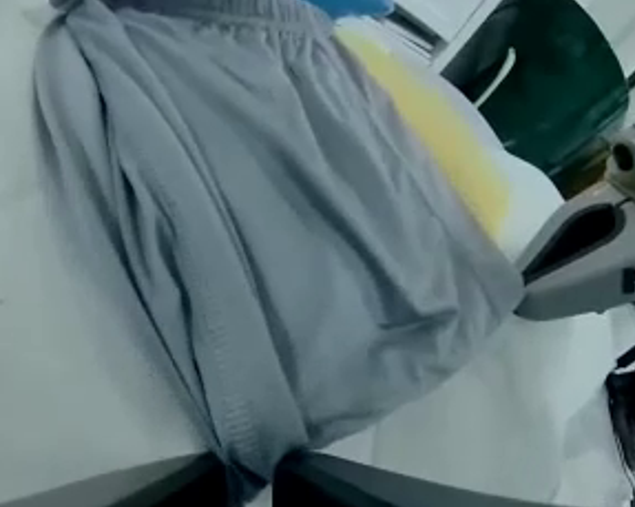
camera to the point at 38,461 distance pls Approximately 6.2 centimetres.
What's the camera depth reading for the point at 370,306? Approximately 14.1 centimetres.
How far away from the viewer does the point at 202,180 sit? Approximately 11.8 centimetres.
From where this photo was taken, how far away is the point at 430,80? Approximately 60.5 centimetres.
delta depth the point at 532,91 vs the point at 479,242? Approximately 109.9 centimetres.
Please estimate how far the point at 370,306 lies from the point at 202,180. Approximately 8.5 centimetres.
